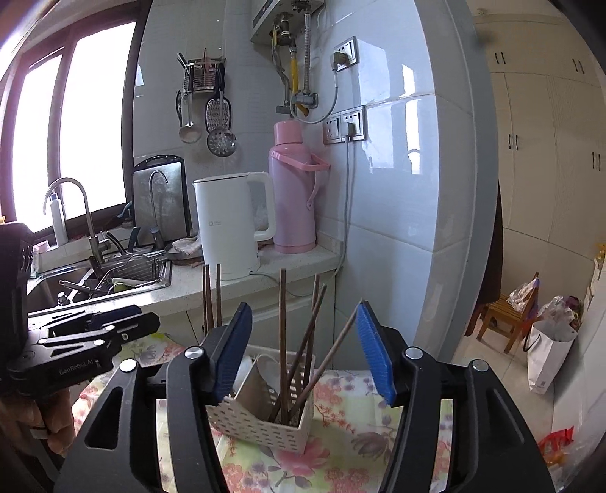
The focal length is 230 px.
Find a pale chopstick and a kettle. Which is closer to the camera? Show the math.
Pale chopstick: pixel (318, 374), depth ≈ 22.5 cm
Kettle: pixel (224, 201), depth ≈ 49.8 cm
Compare the depths: 22.5 < 49.8
Answer: pale chopstick
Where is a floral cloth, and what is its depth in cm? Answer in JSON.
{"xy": [354, 427], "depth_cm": 27.5}
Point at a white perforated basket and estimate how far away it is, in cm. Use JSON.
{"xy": [241, 418], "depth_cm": 21.2}
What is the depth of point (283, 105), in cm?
77.7
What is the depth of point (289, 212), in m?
0.664
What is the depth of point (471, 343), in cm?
123.2
